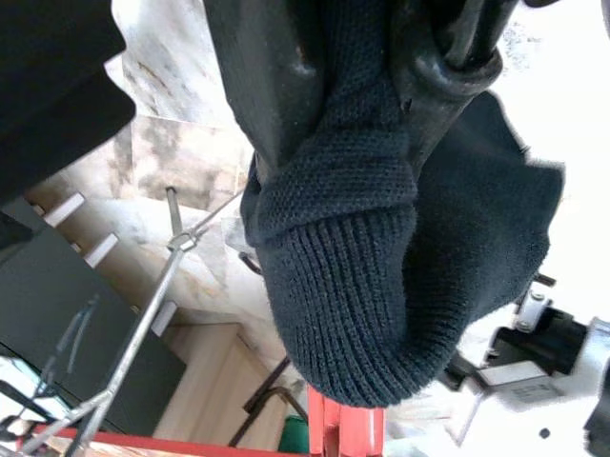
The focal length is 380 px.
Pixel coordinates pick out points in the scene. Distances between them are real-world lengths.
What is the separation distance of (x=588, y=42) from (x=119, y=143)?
1120 millimetres

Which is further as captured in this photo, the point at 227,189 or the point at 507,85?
the point at 227,189

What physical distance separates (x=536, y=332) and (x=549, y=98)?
0.749 m

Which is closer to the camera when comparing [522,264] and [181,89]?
[522,264]

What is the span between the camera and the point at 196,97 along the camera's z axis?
0.921m

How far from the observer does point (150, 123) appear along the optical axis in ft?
3.260

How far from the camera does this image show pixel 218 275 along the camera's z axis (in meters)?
1.337

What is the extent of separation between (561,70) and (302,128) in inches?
35.07

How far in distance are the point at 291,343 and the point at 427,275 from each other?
30 mm

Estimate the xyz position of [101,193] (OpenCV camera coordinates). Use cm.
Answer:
(-65.2, -13.9, 120.7)

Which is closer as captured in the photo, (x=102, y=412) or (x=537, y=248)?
(x=537, y=248)

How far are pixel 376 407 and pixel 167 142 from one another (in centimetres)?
107.1

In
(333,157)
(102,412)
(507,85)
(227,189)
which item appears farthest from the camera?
(227,189)

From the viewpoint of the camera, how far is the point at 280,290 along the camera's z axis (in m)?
0.066

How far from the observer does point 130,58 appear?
89.7 cm

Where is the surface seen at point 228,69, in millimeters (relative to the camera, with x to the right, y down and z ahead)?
(-14, -30, 68)

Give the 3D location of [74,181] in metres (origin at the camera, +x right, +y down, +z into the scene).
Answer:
(-0.731, -0.177, 1.194)

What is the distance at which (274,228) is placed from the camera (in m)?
0.063

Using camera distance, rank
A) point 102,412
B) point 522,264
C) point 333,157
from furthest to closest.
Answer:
1. point 102,412
2. point 522,264
3. point 333,157

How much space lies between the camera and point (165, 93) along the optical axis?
36.75 inches

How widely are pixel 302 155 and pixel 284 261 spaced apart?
0.058ft

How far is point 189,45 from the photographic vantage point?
0.847 metres

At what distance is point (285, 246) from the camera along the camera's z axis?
2.44 inches
